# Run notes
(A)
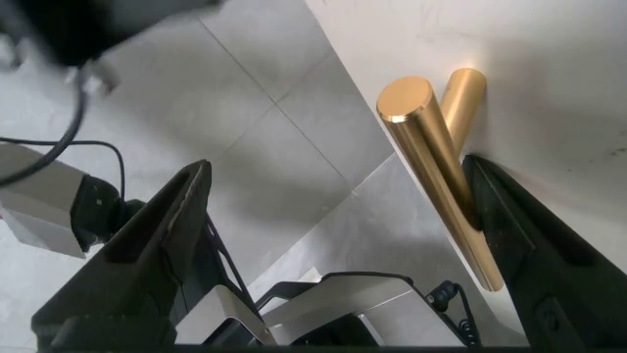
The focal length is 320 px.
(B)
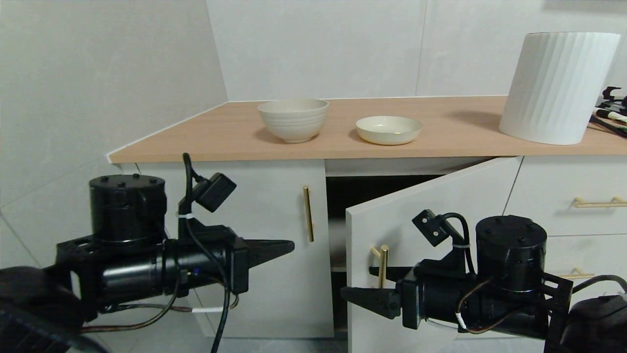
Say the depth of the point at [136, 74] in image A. 508 millimetres
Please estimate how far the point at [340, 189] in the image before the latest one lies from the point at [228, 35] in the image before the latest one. 472 millimetres
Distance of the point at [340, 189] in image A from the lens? 850 millimetres
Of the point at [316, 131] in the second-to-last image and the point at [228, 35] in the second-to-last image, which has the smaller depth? The point at [228, 35] in the second-to-last image
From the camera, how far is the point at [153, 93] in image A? 535 millimetres
